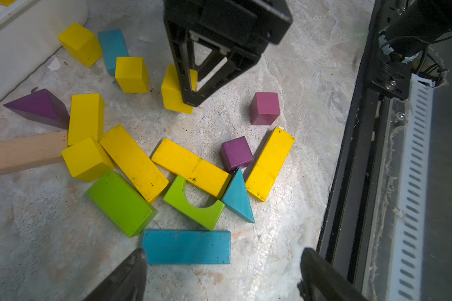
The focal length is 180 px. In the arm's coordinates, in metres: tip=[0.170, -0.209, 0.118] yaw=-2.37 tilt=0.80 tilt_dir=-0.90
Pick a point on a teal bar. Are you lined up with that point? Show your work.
Teal bar: at (187, 247)
Going straight down, the gripper lands at: (214, 235)
Gap right in the image ≈ -0.027 m
Gap up in the image ≈ -0.010 m
Image right, in the arm's axes = (cos(yaw), sin(yaw)) = (cos(-2.37), sin(-2.37)) = (-0.717, -0.697)
Image up, in the arm's axes = (-sin(yaw), cos(yaw)) = (0.697, -0.717)
Move = gap right * image right + gap up * image up = -0.027 * (-0.717, -0.697) + (-0.010) * (0.697, -0.717) = (0.012, 0.026) m
New position = tip + move = (0.170, -0.209) + (0.012, 0.026) = (0.182, -0.183) m
Distance to move = sqrt(0.012^2 + 0.026^2) = 0.029 m
Lined up (within 0.02 m)? 0.029 >= 0.02, so no
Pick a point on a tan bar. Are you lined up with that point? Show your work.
Tan bar: at (17, 154)
Going straight down, the gripper lands at: (214, 235)
Gap right in the image ≈ -0.205 m
Gap up in the image ≈ 0.076 m
Image right, in the arm's axes = (cos(yaw), sin(yaw)) = (cos(-2.37), sin(-2.37)) = (-0.717, -0.697)
Image up, in the arm's axes = (-sin(yaw), cos(yaw)) = (0.697, -0.717)
Move = gap right * image right + gap up * image up = -0.205 * (-0.717, -0.697) + 0.076 * (0.697, -0.717) = (0.200, 0.088) m
New position = tip + move = (0.170, -0.209) + (0.200, 0.088) = (0.370, -0.121) m
Distance to move = sqrt(0.200^2 + 0.088^2) = 0.219 m
Lined up (within 0.02 m)? 0.219 >= 0.02, so no
